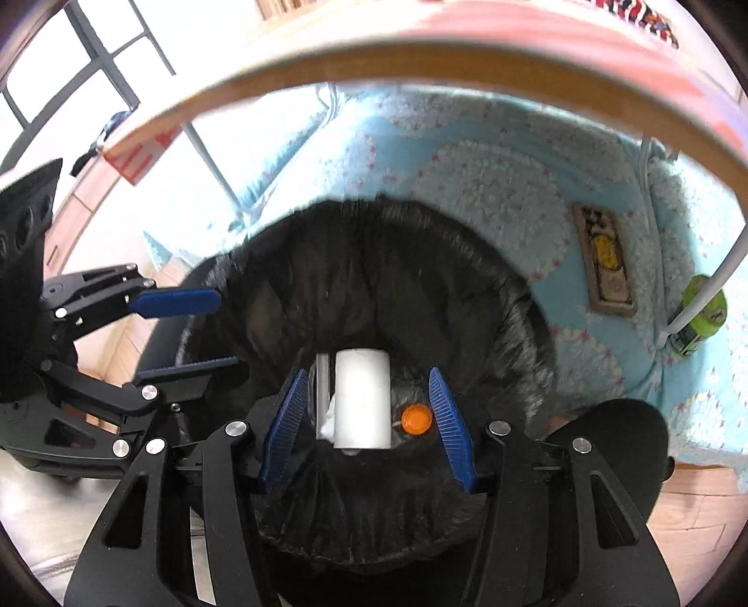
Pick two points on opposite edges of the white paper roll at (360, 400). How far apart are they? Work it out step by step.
True size ≈ 5.7 cm
Edges: (334, 400), (391, 400)
Size in the image = 391 - 334 = 57 px
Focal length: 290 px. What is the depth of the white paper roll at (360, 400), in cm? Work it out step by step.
Depth = focal length · true size / size in the image = 290 · 5.7 / 57 = 29.0 cm
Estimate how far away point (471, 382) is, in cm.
18.1
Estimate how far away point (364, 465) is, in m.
0.242
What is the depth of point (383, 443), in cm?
24.6
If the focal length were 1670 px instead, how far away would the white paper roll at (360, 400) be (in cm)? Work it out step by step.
Depth = focal length · true size / size in the image = 1670 · 5.7 / 57 = 167.0 cm
